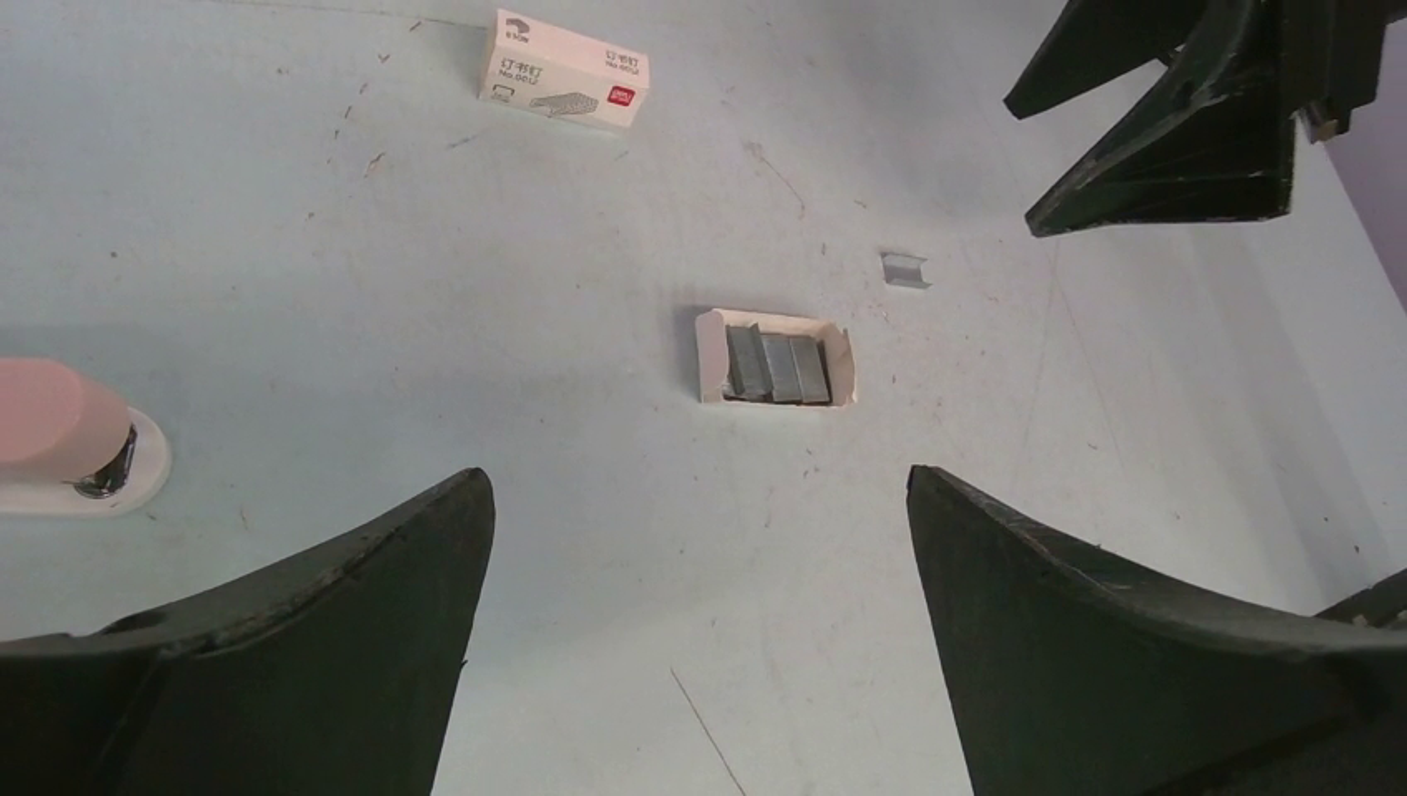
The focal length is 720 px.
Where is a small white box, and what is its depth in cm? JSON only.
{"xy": [566, 75], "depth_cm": 24.2}
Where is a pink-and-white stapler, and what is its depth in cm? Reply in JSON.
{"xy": [67, 445], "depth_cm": 13.7}
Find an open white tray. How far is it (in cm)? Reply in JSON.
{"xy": [710, 355], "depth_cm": 25.1}
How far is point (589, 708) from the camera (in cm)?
20.8
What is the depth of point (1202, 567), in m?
0.36
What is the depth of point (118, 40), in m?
0.21
